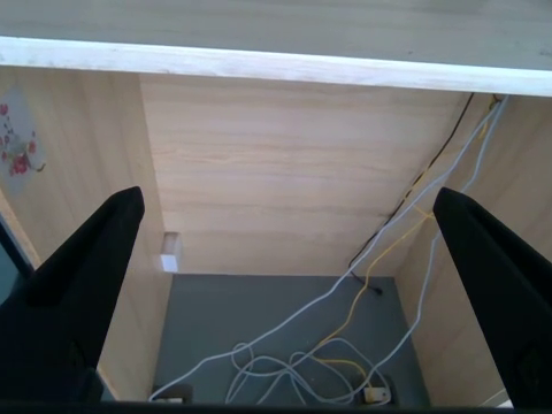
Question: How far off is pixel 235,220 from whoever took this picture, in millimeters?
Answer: 1093 millimeters

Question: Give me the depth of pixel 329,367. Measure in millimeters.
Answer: 1109 millimeters

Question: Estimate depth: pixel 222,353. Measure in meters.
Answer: 1.108 meters

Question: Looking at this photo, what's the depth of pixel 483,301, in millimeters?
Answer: 102 millimeters

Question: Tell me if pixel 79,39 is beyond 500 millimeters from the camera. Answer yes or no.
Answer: no

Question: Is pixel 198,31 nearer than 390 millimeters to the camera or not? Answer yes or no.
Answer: yes

